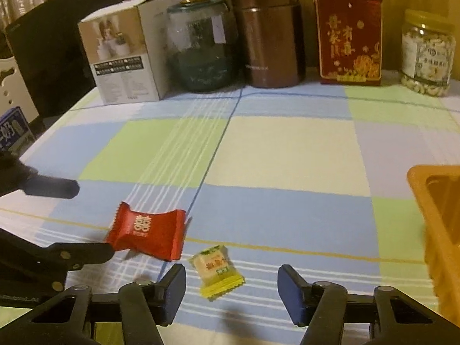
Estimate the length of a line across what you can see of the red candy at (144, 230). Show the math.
Physical span ≈ 6.5 cm
Edge pixels: (111, 226), (184, 236)
Apparent span = sqrt((184 - 111)^2 + (236 - 226)^2) = 74 px
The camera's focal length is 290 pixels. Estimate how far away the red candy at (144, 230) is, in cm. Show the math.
Distance from the camera = focal length * physical span / apparent span = 290 * 6.5 / 74 = 25.5 cm
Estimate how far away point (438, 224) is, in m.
0.14
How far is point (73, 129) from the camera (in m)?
0.46
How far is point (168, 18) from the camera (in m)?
0.40
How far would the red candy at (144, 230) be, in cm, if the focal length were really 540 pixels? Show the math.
Distance from the camera = focal length * physical span / apparent span = 540 * 6.5 / 74 = 47.4 cm
